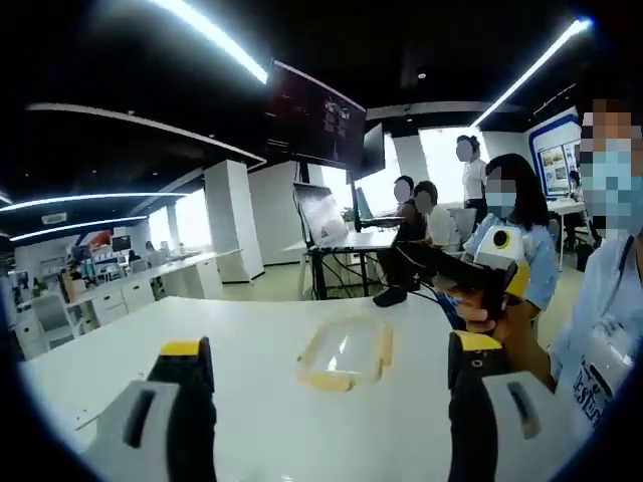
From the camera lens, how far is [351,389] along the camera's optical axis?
0.25 metres

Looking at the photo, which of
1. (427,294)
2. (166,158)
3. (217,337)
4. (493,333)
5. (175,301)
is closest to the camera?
(493,333)

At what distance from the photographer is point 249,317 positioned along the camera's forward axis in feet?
1.84

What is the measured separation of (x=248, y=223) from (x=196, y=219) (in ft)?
5.52

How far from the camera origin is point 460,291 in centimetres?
23.6

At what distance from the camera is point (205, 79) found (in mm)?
1679

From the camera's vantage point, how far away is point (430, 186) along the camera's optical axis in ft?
5.51

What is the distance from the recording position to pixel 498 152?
10.968ft

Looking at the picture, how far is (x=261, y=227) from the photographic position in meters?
4.70

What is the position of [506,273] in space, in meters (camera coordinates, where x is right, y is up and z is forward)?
(0.227, -0.041, 0.192)

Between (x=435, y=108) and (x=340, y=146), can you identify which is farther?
(x=435, y=108)

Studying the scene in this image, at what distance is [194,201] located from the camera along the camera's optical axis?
444.9cm

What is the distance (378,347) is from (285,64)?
84.4 cm

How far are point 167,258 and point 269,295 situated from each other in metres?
2.57

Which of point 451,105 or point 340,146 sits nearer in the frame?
point 340,146

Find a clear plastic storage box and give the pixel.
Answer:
(344,354)

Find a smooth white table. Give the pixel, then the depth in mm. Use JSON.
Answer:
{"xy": [250, 331], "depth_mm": 476}

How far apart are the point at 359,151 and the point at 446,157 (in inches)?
161.99

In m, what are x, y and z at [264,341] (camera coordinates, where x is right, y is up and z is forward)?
(-0.138, -0.226, 0.421)
